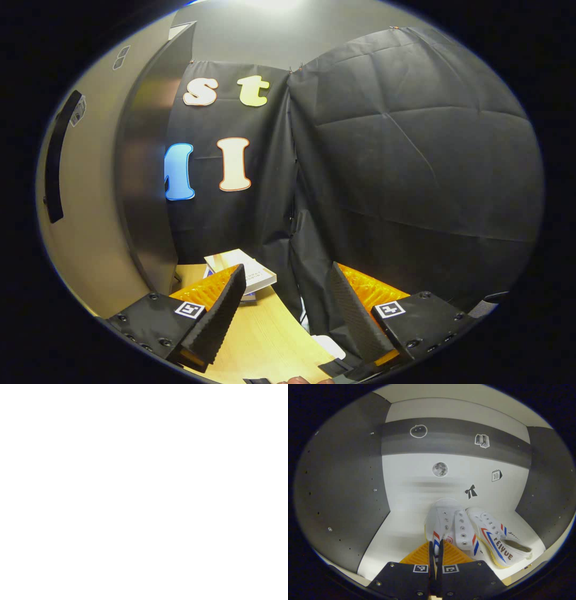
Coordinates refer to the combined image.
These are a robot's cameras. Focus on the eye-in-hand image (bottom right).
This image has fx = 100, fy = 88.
In camera coordinates, point (394, 466) has a depth of 245mm.
From the lens, point (499, 502) is about 290mm away.
When point (472, 473) and point (450, 443) are compared by distance to the camera, the closer is point (450, 443).
From the lens, point (421, 502) is about 300mm away.
The estimated depth of point (404, 538) from the camera is 227mm.
